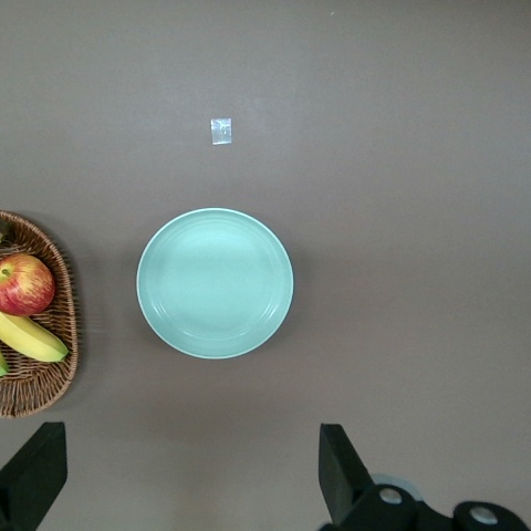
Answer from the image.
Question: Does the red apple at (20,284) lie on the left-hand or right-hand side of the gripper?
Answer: Left

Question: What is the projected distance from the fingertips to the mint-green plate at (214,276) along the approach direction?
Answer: ~40 cm

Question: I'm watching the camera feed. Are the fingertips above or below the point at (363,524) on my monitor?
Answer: Above

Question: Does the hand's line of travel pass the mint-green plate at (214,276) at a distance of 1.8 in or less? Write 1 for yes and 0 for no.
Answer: 1

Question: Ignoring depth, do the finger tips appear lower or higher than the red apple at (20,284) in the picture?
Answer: Lower

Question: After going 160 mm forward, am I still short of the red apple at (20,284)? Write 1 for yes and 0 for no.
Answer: 1

